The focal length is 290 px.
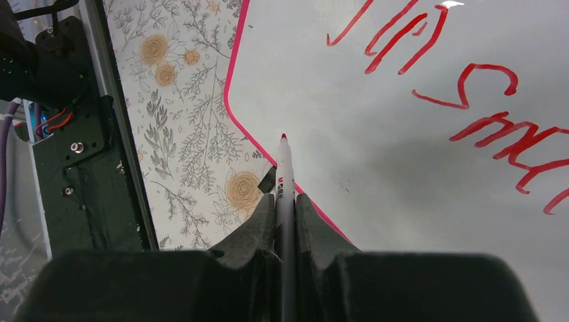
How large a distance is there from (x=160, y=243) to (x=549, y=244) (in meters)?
0.33

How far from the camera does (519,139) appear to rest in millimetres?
136

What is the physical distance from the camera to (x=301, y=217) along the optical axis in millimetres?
107

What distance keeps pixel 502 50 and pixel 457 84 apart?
2.3 centimetres

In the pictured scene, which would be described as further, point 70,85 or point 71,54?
point 71,54

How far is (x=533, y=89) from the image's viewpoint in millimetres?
126

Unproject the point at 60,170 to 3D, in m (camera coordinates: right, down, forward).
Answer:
(-0.286, 0.008, 0.361)

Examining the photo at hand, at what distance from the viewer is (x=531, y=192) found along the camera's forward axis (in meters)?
0.14

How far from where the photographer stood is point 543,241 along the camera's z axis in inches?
5.80

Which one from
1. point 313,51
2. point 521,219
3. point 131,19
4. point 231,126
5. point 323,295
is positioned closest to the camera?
point 323,295

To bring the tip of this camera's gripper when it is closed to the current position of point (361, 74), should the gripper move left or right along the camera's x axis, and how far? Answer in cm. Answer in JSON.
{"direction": "right", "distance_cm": 4.6}

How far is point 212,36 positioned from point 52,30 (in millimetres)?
233

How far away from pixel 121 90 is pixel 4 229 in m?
0.23

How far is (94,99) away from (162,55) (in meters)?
0.10

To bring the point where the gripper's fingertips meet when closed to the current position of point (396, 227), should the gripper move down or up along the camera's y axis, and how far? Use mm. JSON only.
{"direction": "down", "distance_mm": 28}

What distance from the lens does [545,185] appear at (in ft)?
0.45

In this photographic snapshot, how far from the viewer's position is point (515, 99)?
13.1cm

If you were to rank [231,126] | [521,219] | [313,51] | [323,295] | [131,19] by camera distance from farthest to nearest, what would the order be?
[131,19] > [231,126] > [313,51] > [521,219] > [323,295]

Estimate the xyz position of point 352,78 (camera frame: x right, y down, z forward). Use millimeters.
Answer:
(41, -54, 183)

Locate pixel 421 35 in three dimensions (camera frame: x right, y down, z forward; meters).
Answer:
(0.069, -0.066, 0.147)

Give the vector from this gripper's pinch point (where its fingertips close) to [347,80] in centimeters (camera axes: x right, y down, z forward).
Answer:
(3.9, -7.3, 3.7)

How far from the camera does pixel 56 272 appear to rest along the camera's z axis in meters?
0.03

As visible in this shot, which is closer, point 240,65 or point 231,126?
point 240,65

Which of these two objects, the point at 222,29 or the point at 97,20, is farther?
the point at 97,20

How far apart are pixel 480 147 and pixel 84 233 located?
40.0 cm

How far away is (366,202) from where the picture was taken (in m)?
0.22

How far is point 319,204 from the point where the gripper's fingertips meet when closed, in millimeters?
116
